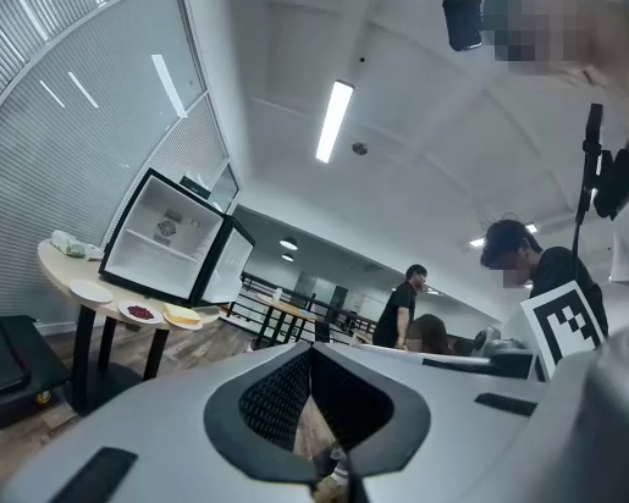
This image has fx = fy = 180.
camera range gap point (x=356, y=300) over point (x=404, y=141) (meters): 2.30
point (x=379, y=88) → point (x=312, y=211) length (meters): 2.39
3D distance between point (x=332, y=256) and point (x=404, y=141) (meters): 3.24
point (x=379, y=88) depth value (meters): 1.91
